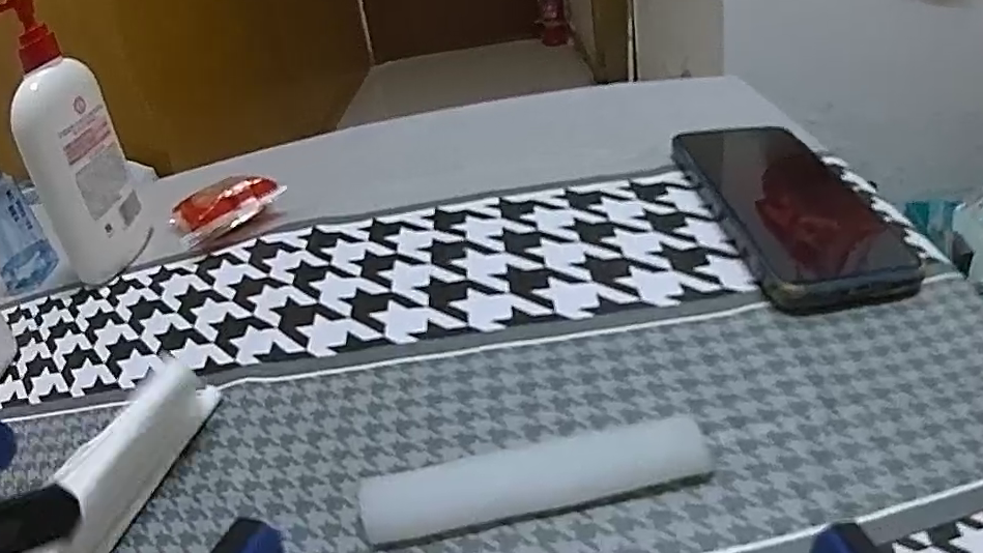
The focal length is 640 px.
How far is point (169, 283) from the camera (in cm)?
32.5
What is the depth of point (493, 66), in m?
3.145
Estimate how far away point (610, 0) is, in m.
2.416
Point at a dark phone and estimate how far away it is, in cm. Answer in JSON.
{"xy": [804, 222], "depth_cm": 27.4}
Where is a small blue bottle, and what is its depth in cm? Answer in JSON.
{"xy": [7, 229], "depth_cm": 33.5}
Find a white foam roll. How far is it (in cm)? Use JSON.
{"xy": [532, 483], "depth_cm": 18.6}
